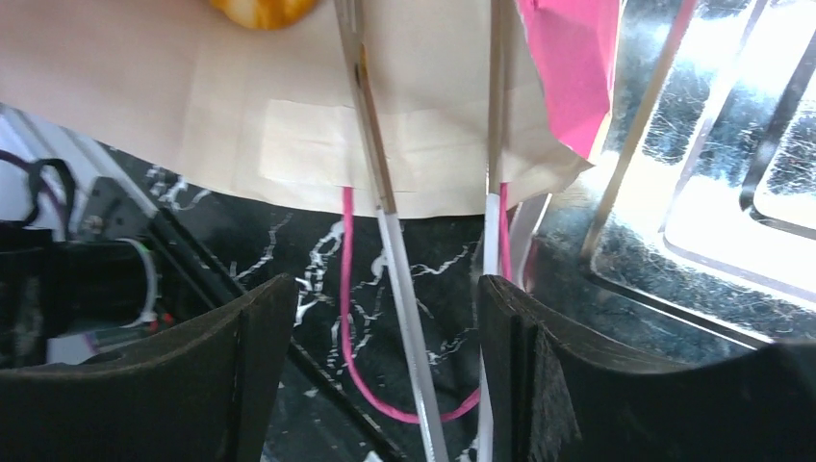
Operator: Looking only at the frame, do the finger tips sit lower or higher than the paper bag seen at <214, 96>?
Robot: lower
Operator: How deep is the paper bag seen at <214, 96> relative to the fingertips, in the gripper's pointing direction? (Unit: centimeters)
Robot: 11.6 cm
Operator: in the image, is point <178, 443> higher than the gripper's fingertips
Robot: no
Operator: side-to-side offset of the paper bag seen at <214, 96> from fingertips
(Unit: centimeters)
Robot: left: 9.3 cm
